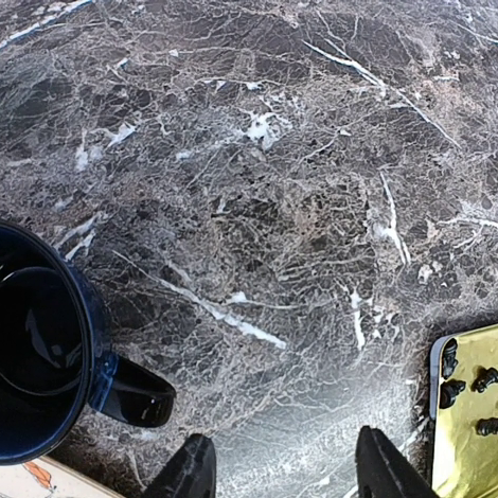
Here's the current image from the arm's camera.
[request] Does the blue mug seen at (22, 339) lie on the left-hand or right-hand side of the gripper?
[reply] left
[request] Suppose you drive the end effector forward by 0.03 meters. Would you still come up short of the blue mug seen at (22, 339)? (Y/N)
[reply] Y
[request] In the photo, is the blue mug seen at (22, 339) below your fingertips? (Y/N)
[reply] N
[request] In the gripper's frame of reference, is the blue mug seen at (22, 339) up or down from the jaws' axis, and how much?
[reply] down 0.022 meters
